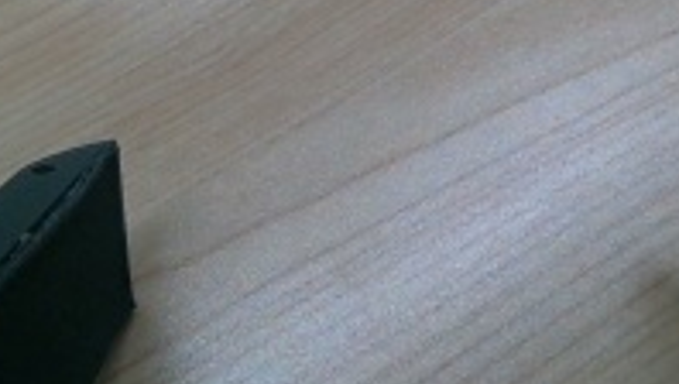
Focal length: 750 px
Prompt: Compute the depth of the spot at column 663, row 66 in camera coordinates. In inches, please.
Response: 4.7 in

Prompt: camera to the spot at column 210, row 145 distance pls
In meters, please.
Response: 0.115 m

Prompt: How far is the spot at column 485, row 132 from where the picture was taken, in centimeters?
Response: 11.5 cm

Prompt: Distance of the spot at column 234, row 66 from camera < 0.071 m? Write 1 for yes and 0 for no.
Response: 0

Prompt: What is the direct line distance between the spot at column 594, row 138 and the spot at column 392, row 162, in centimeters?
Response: 3.2 cm

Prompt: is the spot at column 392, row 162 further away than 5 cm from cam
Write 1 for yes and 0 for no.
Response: 1

